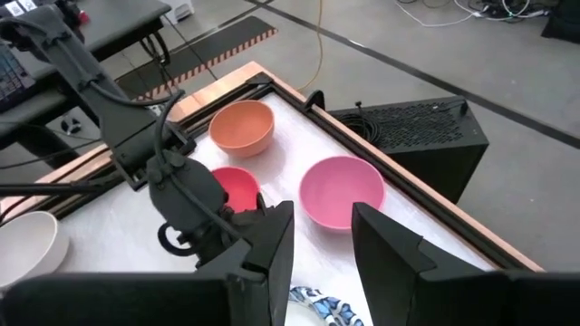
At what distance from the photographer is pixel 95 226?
64.8cm

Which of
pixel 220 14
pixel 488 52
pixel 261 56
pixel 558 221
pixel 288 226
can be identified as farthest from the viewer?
pixel 220 14

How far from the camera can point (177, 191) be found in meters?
0.29

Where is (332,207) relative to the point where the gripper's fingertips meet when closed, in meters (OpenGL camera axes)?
(0.064, -0.061, -0.458)

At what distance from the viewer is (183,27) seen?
323.3cm

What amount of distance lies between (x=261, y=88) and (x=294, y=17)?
8.560 feet

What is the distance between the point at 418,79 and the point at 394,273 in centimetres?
232.5

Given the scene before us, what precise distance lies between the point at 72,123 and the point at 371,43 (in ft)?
8.01

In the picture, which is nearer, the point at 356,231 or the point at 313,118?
the point at 356,231

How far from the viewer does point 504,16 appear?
2.42 metres

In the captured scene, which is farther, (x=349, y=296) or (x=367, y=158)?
(x=367, y=158)

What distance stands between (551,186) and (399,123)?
3.391ft

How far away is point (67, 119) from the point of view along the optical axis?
2.21m

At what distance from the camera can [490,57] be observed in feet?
7.08

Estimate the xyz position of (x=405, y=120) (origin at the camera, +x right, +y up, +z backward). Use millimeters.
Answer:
(404, 164, -1057)

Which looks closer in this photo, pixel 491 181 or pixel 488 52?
pixel 491 181

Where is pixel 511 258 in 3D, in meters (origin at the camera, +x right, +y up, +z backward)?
(0.339, -0.143, -0.453)

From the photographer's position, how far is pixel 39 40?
0.34 meters

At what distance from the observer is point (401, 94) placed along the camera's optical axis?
204.0 centimetres

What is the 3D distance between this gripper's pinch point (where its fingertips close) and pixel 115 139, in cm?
31.1

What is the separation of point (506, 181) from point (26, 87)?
2.16 metres

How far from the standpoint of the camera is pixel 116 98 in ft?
1.13

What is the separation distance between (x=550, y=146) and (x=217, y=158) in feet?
6.02

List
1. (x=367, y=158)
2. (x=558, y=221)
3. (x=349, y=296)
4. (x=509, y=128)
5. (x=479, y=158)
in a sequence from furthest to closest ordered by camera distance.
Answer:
(x=509, y=128) > (x=558, y=221) > (x=479, y=158) > (x=367, y=158) > (x=349, y=296)

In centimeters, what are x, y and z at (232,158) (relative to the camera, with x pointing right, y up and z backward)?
(-14.6, 2.0, -71.0)

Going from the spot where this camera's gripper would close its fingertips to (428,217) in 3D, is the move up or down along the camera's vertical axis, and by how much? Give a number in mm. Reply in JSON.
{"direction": "down", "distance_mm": 74}

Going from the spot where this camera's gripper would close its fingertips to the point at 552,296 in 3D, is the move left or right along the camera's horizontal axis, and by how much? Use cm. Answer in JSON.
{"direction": "right", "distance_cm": 2.0}
